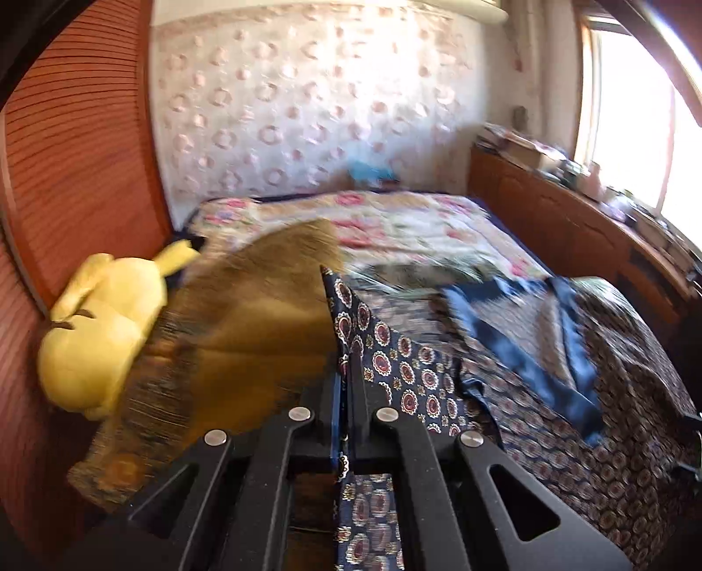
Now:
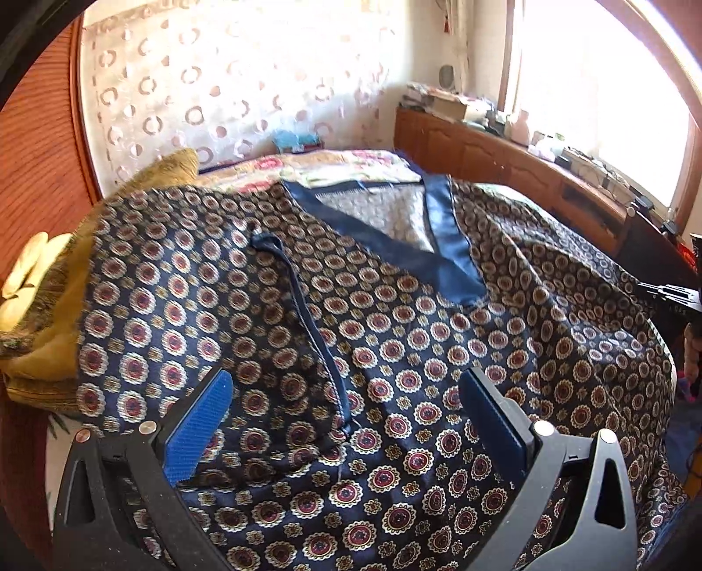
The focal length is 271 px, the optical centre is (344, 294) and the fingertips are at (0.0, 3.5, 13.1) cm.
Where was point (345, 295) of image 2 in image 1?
[519, 445]
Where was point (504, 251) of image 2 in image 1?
[621, 385]
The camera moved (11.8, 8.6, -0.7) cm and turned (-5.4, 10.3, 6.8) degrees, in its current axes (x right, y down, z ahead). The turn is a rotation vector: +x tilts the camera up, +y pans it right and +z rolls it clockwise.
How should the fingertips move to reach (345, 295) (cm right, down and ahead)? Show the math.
Same point in image 1: (519, 445)
Lens distortion: too large to triangulate
Depth ≈ 19.2 cm
Right of the camera = (x - centre x) × depth / focal length = (345 - 344) × 19.2 / 271 = 0.1 cm
Down from the camera = (y - centre y) × depth / focal length = (295 - 294) × 19.2 / 271 = 0.1 cm
Offset = (right, down, depth) - fingertips = (0.1, 0.1, 19.2) - (0.0, 3.5, 13.1) = (0.1, -3.4, 6.1) cm
Between the fingers? no
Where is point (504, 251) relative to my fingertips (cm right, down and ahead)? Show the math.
Same point in image 1: (621, 385)
Lens distortion: too large to triangulate
Depth ≈ 21.9 cm
Right of the camera ≈ 15.0 cm
Down from the camera ≈ -4.1 cm
Offset = (right, down, depth) - fingertips = (15.0, -4.1, 21.9) - (0.0, 3.5, 13.1) = (15.0, -7.6, 8.8) cm
Between the fingers? no
